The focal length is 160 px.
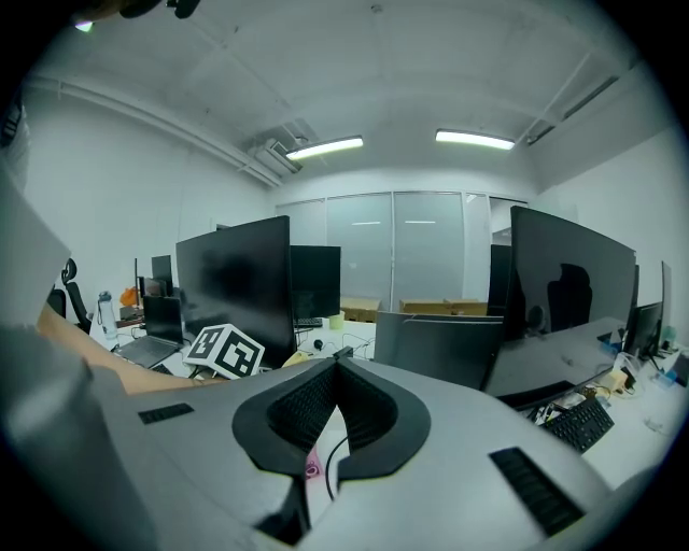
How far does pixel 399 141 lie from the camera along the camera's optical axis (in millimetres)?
2352

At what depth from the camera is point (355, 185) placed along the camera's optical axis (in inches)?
105.52

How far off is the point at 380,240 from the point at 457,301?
4.973ft

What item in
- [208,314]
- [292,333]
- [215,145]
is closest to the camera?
[292,333]

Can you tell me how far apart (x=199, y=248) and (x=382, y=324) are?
0.617m

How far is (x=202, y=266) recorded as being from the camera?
390 mm

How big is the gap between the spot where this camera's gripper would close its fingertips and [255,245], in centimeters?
27.5

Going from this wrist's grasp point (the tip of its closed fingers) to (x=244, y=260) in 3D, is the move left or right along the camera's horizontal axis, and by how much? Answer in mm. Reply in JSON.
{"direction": "left", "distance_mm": 199}

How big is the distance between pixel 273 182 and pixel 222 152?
48.67 inches

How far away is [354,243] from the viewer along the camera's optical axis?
2771 millimetres

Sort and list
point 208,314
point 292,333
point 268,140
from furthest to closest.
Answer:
point 268,140, point 208,314, point 292,333

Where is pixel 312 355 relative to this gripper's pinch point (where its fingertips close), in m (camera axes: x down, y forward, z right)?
(0.278, 0.529, -0.120)

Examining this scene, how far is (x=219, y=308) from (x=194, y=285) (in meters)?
0.184

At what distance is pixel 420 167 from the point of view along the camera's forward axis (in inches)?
91.90

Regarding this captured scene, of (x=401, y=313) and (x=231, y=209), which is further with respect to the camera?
(x=231, y=209)

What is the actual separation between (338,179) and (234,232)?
2.989 metres

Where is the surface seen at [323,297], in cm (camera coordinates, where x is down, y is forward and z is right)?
(11.0, 84.6, -10.3)

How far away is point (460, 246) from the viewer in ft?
7.517

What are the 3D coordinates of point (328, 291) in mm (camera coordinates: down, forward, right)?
(76, 848, -75)

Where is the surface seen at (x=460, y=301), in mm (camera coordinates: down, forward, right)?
(360, 2017, 1674)

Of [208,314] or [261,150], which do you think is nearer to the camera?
[208,314]

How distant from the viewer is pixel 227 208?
233.3 cm

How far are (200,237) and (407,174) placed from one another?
3017 millimetres

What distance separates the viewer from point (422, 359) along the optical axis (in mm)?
340

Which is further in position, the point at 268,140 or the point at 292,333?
the point at 268,140

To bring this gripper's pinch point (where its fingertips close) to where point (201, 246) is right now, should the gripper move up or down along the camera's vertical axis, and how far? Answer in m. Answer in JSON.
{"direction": "up", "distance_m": 0.141}

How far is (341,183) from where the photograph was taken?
2.747 m
